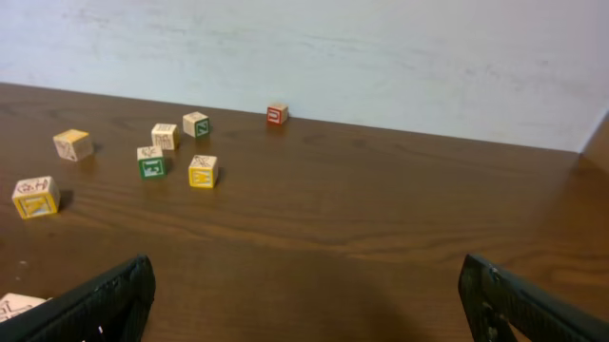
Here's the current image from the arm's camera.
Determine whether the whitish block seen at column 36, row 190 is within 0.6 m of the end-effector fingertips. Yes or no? yes
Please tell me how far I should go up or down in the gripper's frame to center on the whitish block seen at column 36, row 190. down by 0.079 m
